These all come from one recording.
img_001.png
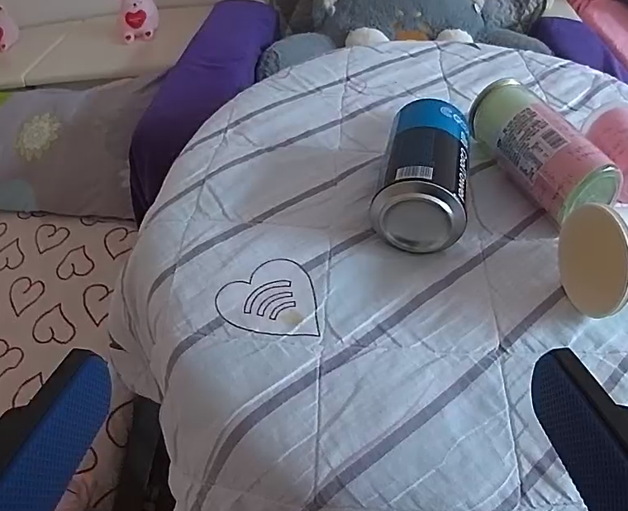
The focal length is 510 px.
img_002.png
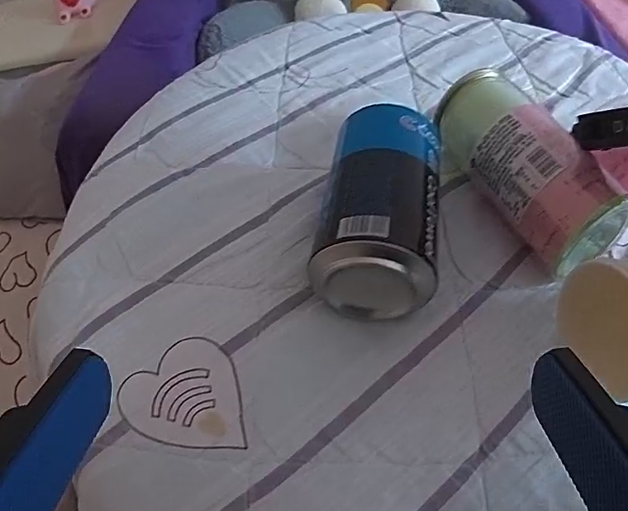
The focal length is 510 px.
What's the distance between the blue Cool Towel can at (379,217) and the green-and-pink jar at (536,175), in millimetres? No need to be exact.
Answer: 102 millimeters
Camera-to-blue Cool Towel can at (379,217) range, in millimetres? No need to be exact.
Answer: 237 millimeters
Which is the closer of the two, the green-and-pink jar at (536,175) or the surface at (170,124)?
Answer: the green-and-pink jar at (536,175)
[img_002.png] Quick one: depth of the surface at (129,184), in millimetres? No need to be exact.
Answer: 340 millimeters
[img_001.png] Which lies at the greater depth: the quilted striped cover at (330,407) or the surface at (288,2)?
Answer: the surface at (288,2)
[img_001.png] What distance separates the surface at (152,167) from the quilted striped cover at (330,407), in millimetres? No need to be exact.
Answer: 579 millimeters
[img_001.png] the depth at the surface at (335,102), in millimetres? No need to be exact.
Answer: 491 millimeters
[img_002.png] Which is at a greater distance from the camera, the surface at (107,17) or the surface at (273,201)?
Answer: the surface at (107,17)
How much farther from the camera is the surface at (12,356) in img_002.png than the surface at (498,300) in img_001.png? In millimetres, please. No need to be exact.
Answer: 404 millimeters
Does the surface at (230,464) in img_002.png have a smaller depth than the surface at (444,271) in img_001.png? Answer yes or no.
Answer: yes
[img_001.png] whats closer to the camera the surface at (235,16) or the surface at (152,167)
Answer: the surface at (152,167)
